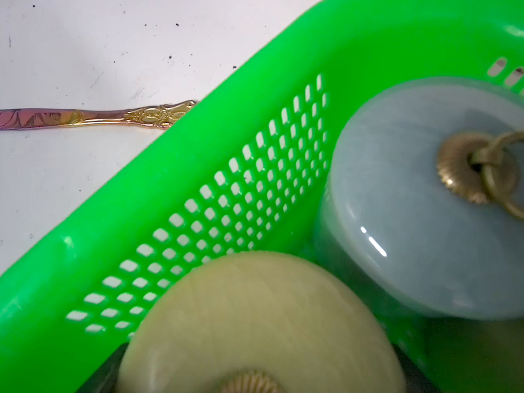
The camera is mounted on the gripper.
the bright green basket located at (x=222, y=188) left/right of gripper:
Left
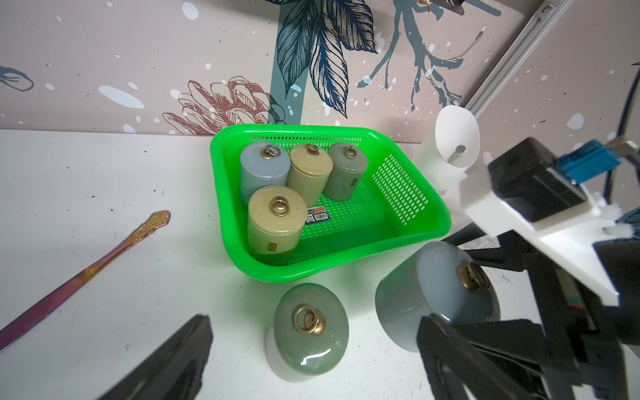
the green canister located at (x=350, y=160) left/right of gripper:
Right
